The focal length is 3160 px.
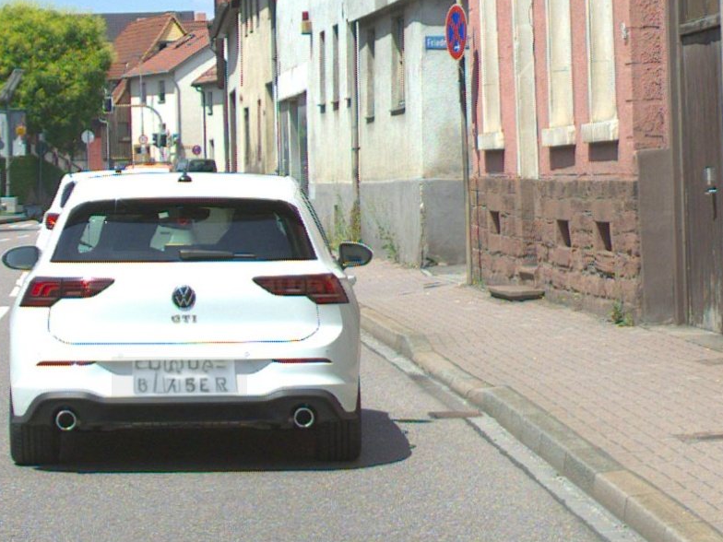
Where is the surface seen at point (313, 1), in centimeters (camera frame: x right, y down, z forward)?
(-90, -496, 5854)

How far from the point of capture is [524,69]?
3238cm

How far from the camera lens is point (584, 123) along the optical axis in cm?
2811

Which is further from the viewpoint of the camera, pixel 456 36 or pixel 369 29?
pixel 369 29

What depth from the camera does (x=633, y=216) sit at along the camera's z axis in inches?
1008

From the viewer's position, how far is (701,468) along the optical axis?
1412 cm

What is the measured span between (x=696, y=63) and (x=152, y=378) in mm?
10284

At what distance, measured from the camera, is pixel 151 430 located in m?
15.0

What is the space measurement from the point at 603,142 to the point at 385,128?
60.5 ft

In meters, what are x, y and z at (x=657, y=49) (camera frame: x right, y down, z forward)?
(2.29, -1.70, 24.26)

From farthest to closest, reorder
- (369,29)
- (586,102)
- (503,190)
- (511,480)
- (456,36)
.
(369,29), (456,36), (503,190), (586,102), (511,480)

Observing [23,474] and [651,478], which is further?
[23,474]

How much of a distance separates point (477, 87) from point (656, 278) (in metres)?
14.0

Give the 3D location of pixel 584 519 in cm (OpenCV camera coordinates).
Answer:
(95, 105, 1346)

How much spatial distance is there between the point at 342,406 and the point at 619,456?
1.33 m

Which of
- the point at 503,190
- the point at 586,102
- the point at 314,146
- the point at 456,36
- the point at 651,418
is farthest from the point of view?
the point at 314,146

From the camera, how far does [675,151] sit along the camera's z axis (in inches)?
955

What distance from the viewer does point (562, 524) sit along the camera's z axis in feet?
43.5

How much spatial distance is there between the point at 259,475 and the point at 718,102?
30.2ft

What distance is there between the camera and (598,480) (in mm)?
14665

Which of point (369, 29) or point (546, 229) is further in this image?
point (369, 29)

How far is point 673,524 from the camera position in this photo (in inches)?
486

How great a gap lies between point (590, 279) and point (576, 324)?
2.46m
